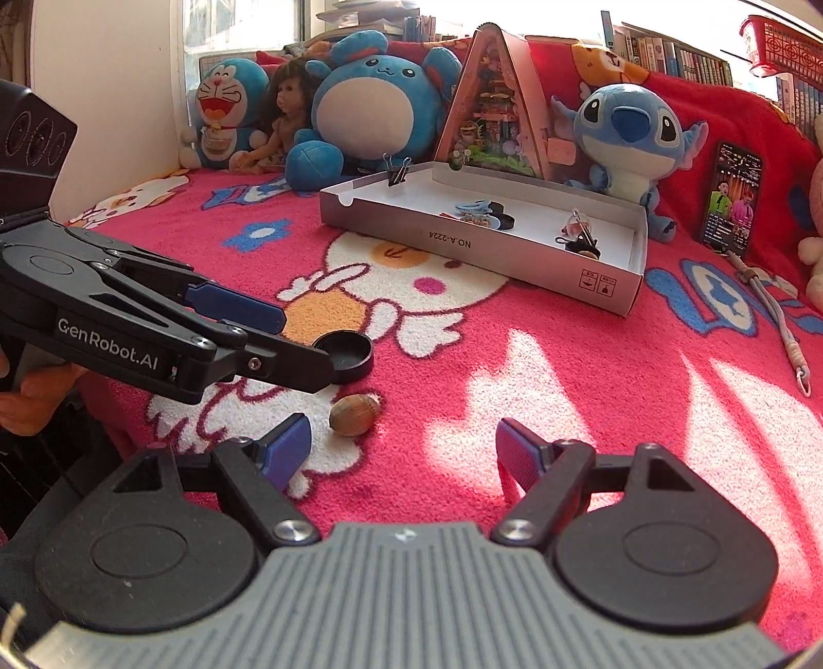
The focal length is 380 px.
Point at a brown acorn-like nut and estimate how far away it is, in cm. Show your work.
Position in the image: (353, 417)
Endpoints: (329, 415), (378, 415)
Size in the image = 378 − 329 = 49 px
Physical size ≈ 2.2 cm
Distance = focal length × physical size ÷ size in the image = 380 × 2.2 ÷ 49 = 17.1 cm
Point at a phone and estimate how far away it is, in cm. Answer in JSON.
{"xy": [730, 231], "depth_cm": 36.5}
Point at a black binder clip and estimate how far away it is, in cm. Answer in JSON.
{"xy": [395, 173], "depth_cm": 43.6}
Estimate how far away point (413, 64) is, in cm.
47.0
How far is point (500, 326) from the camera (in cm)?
23.5
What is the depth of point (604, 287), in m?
0.241
